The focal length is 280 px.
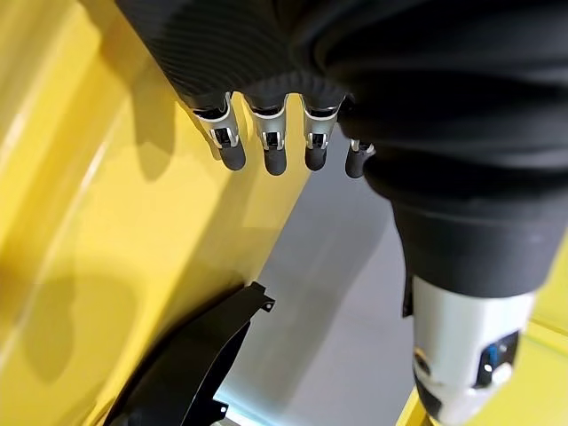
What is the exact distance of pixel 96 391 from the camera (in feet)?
0.66

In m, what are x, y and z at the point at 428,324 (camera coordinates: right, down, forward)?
(0.034, 0.023, 0.068)

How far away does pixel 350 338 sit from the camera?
554 mm

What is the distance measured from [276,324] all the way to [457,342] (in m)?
0.54

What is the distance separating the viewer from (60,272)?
0.13 metres

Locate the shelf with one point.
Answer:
(106, 222)

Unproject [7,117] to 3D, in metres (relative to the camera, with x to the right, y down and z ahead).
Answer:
(-0.094, -0.037, 0.092)

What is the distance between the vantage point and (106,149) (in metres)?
0.12

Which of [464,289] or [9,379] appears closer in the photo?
[464,289]

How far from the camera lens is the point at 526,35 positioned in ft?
0.12

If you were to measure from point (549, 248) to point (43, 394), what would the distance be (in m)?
0.23

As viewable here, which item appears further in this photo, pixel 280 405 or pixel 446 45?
pixel 280 405

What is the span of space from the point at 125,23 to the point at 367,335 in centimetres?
56.8

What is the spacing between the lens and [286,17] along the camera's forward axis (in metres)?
0.05

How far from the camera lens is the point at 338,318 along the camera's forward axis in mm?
556

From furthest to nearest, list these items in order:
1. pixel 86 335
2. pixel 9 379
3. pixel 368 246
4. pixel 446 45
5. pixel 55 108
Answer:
pixel 368 246 > pixel 86 335 > pixel 9 379 > pixel 55 108 > pixel 446 45

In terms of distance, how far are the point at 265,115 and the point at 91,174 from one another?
0.08m

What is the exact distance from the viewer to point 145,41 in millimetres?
78
